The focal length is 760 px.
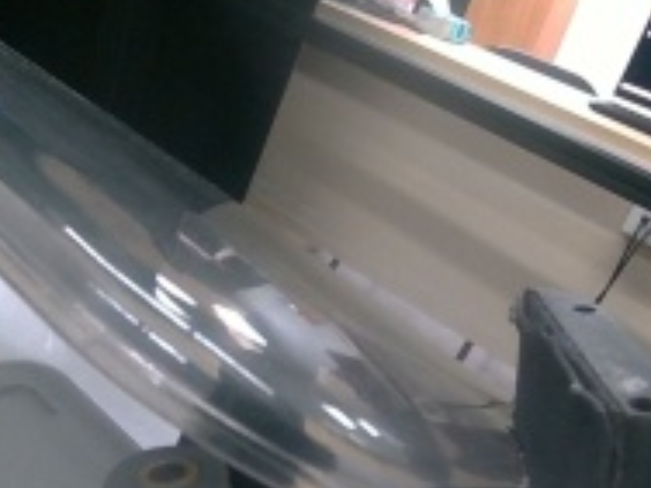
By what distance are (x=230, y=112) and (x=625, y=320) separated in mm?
801

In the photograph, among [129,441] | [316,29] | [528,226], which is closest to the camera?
[129,441]

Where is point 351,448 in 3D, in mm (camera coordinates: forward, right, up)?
(73, 3, -20)

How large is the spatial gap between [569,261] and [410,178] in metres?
0.370

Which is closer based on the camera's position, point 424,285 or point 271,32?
point 271,32

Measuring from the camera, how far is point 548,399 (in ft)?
0.271

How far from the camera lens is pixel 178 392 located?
72 mm

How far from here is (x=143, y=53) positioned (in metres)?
1.495

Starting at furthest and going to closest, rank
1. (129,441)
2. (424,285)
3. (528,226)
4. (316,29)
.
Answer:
(424,285), (528,226), (316,29), (129,441)

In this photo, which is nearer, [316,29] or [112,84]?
[316,29]

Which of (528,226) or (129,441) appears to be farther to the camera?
(528,226)

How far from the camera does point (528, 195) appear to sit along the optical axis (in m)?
1.407

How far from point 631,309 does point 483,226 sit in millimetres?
322

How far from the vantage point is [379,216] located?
1.614 metres

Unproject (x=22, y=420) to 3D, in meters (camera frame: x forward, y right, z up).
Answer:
(0.296, -0.119, -0.070)

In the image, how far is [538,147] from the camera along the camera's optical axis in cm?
101.8

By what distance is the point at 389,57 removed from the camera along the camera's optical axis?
1.159m

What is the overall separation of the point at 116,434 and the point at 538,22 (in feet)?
12.665

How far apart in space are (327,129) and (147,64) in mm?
401

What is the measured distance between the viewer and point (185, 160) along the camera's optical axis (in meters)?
1.476

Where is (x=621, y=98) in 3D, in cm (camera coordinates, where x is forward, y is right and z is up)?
(163.8, 64.3, 31.3)

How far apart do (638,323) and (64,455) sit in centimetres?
121.7

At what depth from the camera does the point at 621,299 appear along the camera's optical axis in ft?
4.327
